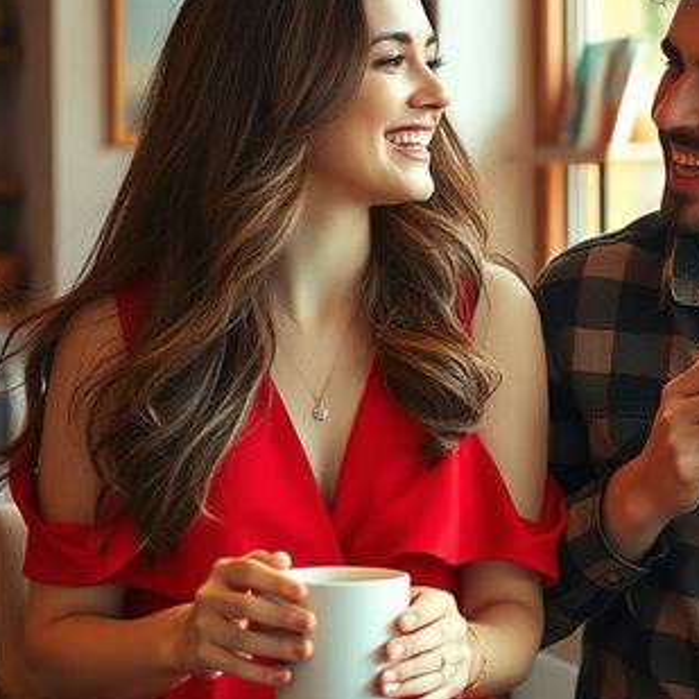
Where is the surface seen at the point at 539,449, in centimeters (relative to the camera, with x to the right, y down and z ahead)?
(19, 10, 209)

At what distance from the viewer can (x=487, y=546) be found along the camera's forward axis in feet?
6.60

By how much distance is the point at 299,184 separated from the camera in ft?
6.70

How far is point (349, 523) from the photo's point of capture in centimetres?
200

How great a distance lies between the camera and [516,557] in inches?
78.8

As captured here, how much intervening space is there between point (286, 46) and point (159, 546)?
49cm

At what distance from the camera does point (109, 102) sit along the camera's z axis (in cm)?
480

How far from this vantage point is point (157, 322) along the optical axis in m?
2.04

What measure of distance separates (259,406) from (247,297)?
0.11 meters

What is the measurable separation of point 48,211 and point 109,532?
2.99m

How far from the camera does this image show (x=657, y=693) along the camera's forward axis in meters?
2.10

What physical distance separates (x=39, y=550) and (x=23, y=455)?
13 centimetres

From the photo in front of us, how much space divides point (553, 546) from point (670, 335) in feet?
0.89

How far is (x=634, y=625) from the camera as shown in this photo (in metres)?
2.13

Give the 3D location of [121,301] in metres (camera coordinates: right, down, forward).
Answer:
(-0.23, -0.05, 2.09)

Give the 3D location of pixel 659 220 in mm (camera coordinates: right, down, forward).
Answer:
(335, -139, 2226)

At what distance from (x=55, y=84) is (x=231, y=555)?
2984 millimetres

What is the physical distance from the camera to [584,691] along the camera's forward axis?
220 cm
